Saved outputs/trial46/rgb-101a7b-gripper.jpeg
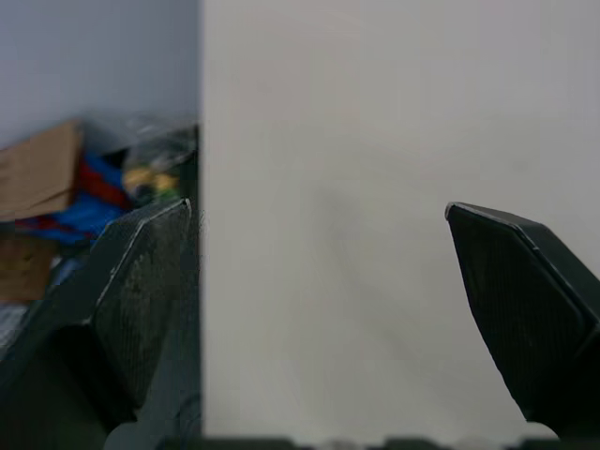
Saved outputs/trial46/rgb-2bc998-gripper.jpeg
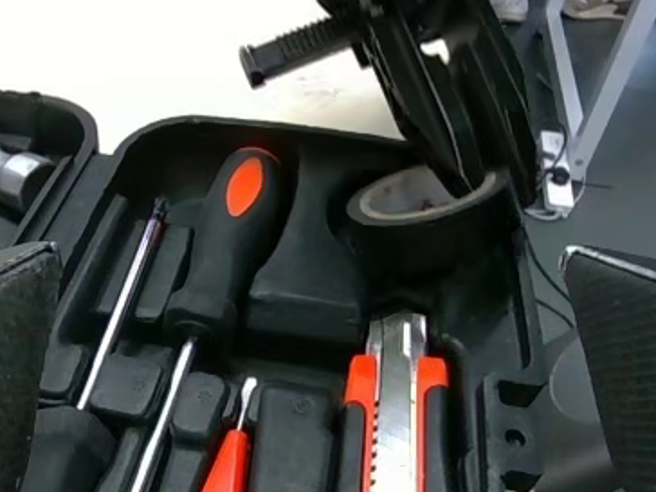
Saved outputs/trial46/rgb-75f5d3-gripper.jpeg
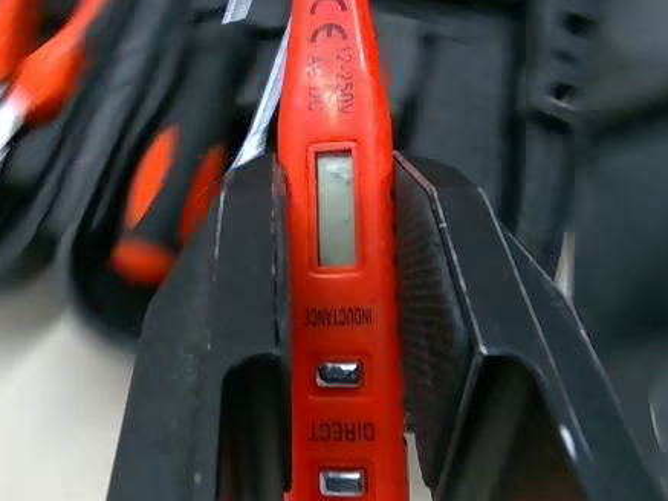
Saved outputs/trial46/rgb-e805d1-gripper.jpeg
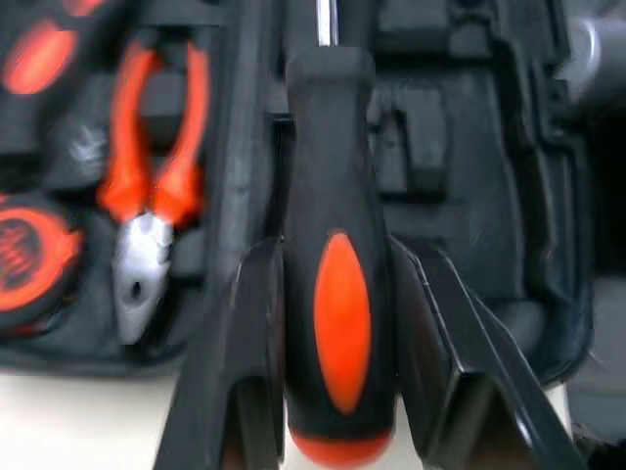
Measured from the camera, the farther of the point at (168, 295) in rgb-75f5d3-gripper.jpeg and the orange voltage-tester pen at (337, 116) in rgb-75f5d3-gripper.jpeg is the orange voltage-tester pen at (337, 116) in rgb-75f5d3-gripper.jpeg.
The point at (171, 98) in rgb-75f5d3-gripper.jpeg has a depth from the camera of 0.167m.
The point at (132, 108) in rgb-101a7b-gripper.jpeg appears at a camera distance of 0.834m.
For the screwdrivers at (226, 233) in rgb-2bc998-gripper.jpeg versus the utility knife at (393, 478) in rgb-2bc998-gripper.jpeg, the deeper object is the screwdrivers.
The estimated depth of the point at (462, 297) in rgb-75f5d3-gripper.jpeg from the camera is 0.062m.
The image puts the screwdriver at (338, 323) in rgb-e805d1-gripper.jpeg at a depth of 0.073m.
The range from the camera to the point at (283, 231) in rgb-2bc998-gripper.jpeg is 0.236m.
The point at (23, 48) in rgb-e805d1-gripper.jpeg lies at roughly 0.176m from the camera.
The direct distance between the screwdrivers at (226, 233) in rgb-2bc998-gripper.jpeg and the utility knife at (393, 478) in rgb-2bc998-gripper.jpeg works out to 0.099m.
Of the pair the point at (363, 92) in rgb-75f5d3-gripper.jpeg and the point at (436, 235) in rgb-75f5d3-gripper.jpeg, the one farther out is the point at (363, 92) in rgb-75f5d3-gripper.jpeg.
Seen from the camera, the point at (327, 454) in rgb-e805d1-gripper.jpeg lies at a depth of 0.075m.
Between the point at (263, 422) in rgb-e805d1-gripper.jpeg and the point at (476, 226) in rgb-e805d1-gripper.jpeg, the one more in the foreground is the point at (263, 422) in rgb-e805d1-gripper.jpeg.
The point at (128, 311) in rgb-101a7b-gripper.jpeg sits 0.063m from the camera.
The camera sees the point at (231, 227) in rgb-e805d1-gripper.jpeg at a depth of 0.152m.
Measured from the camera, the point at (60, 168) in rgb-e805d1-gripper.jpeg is 0.168m away.
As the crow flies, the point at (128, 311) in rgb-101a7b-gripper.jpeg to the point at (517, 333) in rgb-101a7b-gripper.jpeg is 0.072m.
